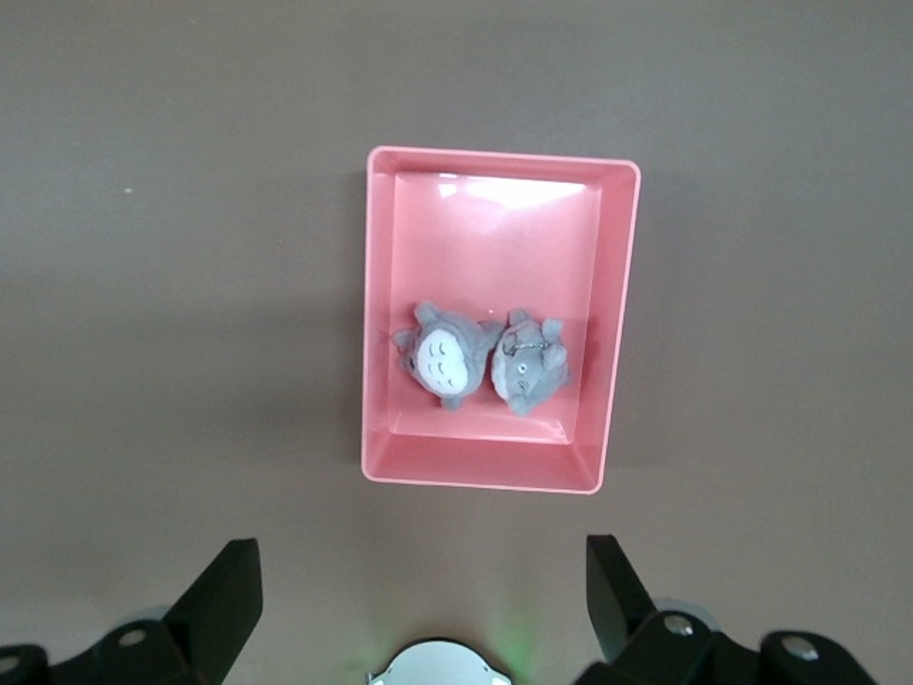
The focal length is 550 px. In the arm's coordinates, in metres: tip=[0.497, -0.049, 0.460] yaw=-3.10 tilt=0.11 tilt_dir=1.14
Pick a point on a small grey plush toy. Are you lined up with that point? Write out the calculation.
Small grey plush toy: pixel (445, 353)
Going straight down, the gripper lands at: (464, 317)
Error right in the picture ≈ -0.018 m
Error up in the picture ≈ -0.031 m
Picture right, in the arm's axes = (cos(yaw), sin(yaw)) = (cos(-3.10), sin(-3.10)) = (-0.999, -0.042)
Picture up, in the arm's axes = (-sin(yaw), cos(yaw)) = (0.042, -0.999)
Move = error right × picture right + error up × picture up = -0.018 × (-0.999, -0.042) + (-0.031) × (0.042, -0.999) = (0.017, 0.032) m
Goal = tip + move = (0.497, -0.049) + (0.017, 0.032) = (0.514, -0.017) m
Distance to move = √(0.017² + 0.032²) = 0.036 m
Lined up (within 0.02 m)? 0.036 ≥ 0.02, so no
